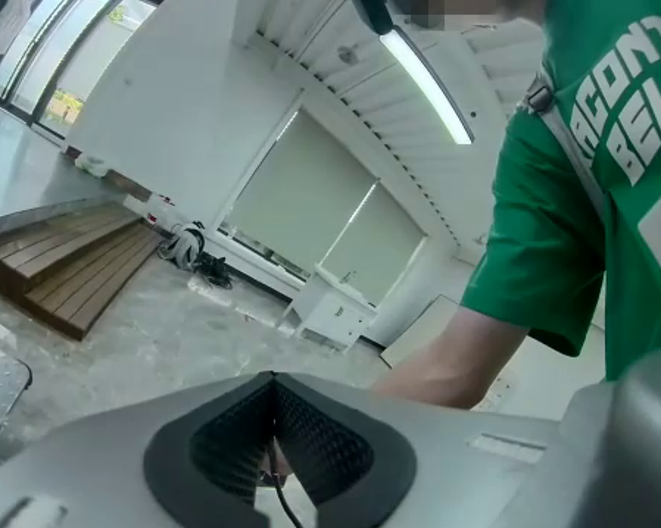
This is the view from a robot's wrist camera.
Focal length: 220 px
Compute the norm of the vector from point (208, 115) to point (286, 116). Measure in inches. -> 39.5
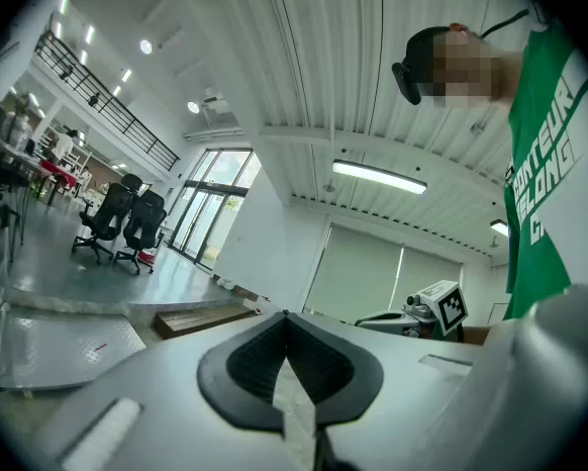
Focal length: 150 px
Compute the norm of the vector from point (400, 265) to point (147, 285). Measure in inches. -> 176.5
